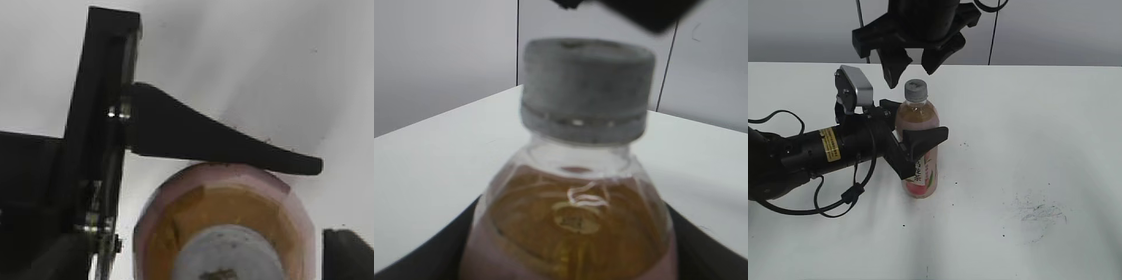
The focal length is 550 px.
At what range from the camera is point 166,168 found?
1.129 ft

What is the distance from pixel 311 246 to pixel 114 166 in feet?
0.241

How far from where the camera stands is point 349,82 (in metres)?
0.334

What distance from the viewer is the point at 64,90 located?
349 millimetres

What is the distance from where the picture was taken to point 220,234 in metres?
0.131

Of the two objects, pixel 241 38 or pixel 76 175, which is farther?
pixel 241 38

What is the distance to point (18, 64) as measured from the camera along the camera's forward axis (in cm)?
35.1

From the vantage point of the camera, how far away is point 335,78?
1.097ft

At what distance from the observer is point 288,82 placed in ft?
1.105

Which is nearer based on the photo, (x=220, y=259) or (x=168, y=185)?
(x=220, y=259)

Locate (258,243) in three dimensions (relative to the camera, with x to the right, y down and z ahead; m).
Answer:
(0.017, 0.025, 0.129)

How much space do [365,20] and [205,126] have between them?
19.4 centimetres

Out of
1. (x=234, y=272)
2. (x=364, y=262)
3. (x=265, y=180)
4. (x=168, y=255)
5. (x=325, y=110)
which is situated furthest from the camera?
(x=325, y=110)

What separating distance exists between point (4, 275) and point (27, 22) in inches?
9.02

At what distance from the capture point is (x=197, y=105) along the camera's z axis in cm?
34.2

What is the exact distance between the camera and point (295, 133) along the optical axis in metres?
0.337

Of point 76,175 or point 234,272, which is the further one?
point 76,175

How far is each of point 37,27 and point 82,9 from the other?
1.18 inches

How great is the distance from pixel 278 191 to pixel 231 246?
0.058 m

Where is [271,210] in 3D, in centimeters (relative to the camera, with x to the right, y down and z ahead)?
(2.7, 2.2, 17.0)

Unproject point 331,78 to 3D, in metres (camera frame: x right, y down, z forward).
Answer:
(0.088, -0.038, 0.334)

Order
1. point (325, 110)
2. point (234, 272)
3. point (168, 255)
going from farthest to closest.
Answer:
point (325, 110)
point (168, 255)
point (234, 272)

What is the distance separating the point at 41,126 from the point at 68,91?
0.092 ft
